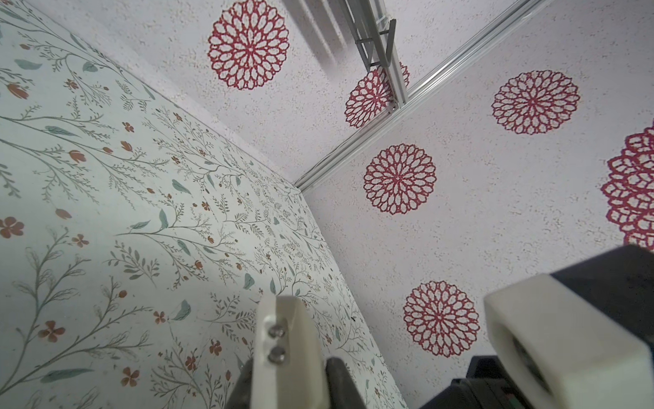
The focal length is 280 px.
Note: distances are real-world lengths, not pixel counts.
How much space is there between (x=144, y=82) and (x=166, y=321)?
1.409ft

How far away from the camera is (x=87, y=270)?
8.22 inches

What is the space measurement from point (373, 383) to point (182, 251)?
469 mm

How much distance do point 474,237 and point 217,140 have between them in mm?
668

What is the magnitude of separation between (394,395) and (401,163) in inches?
22.81

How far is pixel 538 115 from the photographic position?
30.19 inches

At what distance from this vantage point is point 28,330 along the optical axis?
156 millimetres

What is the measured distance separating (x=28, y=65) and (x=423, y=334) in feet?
2.855

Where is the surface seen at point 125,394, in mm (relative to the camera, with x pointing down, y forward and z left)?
(131, 185, 149)

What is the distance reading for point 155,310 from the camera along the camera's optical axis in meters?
0.242

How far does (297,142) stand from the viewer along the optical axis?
0.842 metres

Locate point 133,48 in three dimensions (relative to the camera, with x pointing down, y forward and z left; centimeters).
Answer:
(-25.4, 45.7, 33.7)

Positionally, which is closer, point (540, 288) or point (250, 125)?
point (540, 288)

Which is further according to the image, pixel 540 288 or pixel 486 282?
pixel 486 282

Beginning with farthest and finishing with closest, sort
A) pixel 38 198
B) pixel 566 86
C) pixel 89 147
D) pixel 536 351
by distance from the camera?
pixel 566 86 → pixel 89 147 → pixel 38 198 → pixel 536 351

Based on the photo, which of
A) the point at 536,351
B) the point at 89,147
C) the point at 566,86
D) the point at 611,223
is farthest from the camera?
the point at 566,86

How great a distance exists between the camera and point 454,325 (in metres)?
0.728

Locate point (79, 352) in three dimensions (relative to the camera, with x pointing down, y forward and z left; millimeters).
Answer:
(98, 175, 175)

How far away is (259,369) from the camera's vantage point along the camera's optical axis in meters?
0.072

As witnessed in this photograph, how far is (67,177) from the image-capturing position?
0.237 metres

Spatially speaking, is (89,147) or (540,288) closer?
(540,288)

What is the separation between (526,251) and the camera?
0.710m

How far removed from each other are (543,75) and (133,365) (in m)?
0.996
